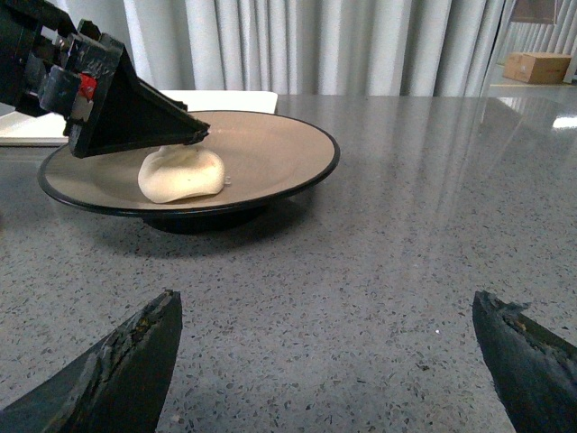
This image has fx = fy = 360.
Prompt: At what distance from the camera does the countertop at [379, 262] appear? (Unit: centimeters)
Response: 23.6 cm

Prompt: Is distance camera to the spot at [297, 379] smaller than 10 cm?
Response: No

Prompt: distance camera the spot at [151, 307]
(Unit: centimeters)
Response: 8.8 cm

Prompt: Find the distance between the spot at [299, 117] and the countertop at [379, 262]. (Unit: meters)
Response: 0.377 m

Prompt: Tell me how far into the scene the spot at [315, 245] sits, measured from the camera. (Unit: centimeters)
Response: 25.3 cm

